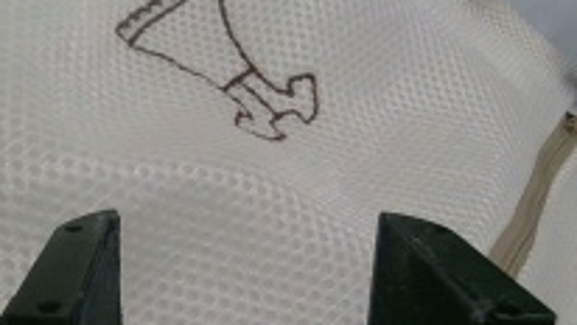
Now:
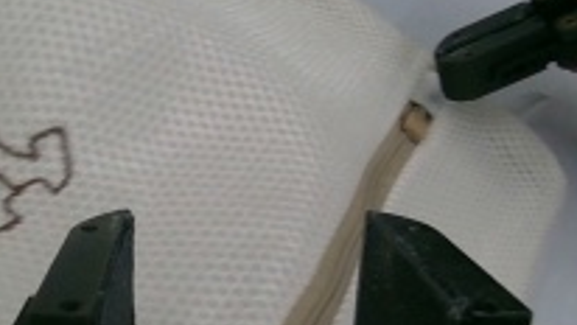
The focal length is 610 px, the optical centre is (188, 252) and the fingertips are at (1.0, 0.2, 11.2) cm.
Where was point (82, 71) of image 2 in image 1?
[332, 33]
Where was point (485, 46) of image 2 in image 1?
out of view
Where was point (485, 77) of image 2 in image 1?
out of view
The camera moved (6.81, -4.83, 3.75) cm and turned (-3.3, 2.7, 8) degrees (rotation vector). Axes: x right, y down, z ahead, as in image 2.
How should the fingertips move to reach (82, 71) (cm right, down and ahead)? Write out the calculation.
In image 1: (332, 33)
Lens distortion: small
Corrected for the turn = (332, 33) rotated by (3.3, -2.7, -8) degrees = (270, -22)
Disparity in x = 270 - 82 = 188 px
Pixels from centre = 270 - 188 = 82 px
Depth = (focal length * move right - pixels from centre * move ahead) / disparity = (610 * 6.81 - 82 * 3.75) / 188 = (4154.1 - 307.5) / 188 = 3846.6 / 188 = 20.5 cm
Right of the camera = (x - centre x) * depth / focal length = (82 - 188) * 20.5 / 610 = -3.6 cm
Down from the camera = (y - centre y) * depth / focal length = (71 - 252) * 20.5 / 610 = -6.1 cm
Offset = (right, down, depth) - fingertips = (-3.6, -6.1, 20.5) - (1.0, 0.2, 11.2) = (-4.6, -6.3, 9.3) cm
Between the fingers? no
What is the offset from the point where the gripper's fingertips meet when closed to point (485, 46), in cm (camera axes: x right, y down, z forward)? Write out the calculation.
In image 1: out of view, so can't triangulate
Estimated depth: about 24.3 cm
Right of the camera: about 12.0 cm
Down from the camera: about -8.3 cm
Offset = (right, down, depth) - fingertips = (12.0, -8.3, 24.3) - (1.0, 0.2, 11.2) = (11.0, -8.5, 13.1) cm
Between the fingers? no
